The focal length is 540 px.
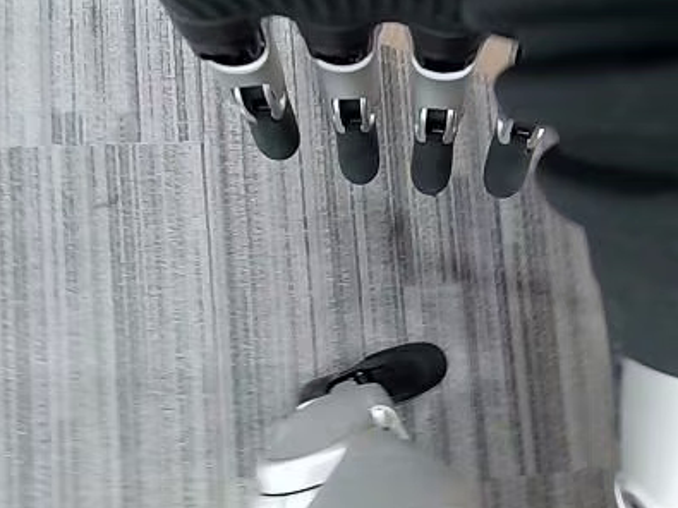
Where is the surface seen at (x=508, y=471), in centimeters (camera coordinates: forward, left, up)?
(62.2, -20.9, -26.8)

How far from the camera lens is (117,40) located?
0.709 meters

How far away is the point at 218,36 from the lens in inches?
4.72

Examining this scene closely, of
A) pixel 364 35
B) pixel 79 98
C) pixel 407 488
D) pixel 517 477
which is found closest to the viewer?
pixel 364 35

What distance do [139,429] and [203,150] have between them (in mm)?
336

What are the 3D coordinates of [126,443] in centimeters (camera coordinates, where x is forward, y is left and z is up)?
(61.4, 23.8, -21.5)

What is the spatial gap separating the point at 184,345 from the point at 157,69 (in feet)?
1.099

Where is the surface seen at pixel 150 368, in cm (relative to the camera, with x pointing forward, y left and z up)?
(63.3, 21.5, -13.3)

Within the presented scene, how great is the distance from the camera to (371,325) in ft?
2.136

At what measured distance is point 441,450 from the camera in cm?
62.3

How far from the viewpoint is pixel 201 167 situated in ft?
2.237

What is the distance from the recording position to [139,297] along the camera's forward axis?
2.128 ft

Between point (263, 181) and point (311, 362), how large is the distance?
22.9 cm

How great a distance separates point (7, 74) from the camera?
2.283 feet

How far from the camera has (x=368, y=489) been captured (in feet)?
0.701

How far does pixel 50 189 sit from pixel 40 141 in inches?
2.29

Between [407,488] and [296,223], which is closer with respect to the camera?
[407,488]

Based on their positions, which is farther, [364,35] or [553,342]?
[553,342]

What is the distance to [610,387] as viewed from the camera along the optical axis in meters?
0.649

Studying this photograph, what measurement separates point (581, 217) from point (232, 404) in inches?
24.12

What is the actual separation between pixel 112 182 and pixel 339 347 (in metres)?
0.328

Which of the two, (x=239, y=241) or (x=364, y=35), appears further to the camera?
(x=239, y=241)

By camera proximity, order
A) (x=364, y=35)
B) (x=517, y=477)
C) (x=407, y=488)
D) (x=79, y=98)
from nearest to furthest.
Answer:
1. (x=364, y=35)
2. (x=407, y=488)
3. (x=517, y=477)
4. (x=79, y=98)
